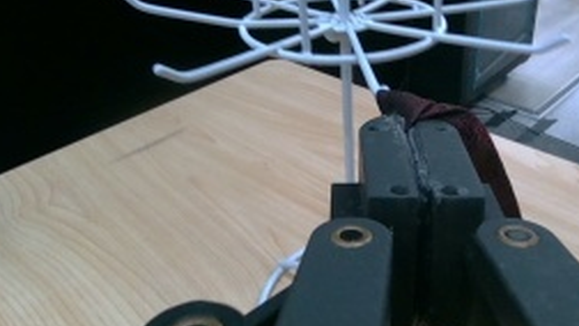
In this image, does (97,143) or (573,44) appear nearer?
(97,143)

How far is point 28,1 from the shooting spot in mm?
797

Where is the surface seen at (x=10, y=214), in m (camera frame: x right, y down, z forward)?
(-0.254, 0.046, 0.504)

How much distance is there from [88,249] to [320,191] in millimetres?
198

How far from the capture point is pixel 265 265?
0.39m

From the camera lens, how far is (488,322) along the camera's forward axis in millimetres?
73

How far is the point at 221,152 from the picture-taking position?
21.23 inches

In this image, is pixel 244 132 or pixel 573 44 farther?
pixel 573 44

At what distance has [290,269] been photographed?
0.39m

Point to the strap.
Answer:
[476, 143]

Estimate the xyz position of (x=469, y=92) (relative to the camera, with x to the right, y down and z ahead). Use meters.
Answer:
(0.645, -0.250, 1.706)

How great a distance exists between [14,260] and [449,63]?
1.41 metres

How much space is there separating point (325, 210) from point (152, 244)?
0.473 feet

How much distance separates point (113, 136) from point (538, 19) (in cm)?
253.5

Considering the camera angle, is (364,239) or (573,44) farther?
(573,44)

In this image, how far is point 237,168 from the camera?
51.0 centimetres

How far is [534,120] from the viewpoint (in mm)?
1689

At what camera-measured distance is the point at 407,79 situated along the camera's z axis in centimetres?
165.1
